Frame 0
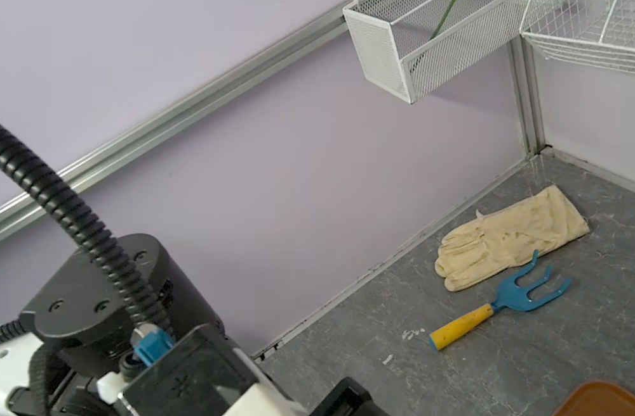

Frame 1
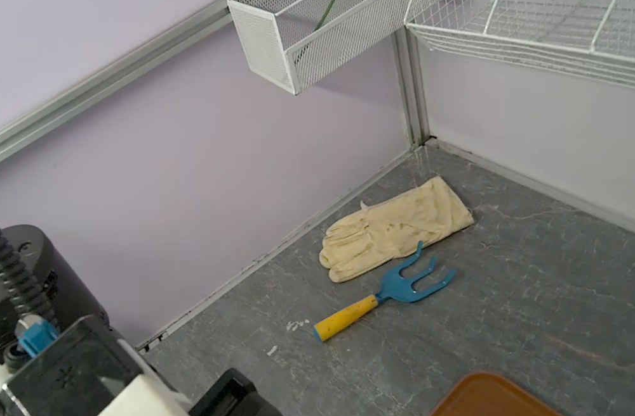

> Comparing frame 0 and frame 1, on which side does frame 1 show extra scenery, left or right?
right
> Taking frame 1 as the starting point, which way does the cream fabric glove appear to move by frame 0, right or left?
right
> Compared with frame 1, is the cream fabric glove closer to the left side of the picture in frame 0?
no
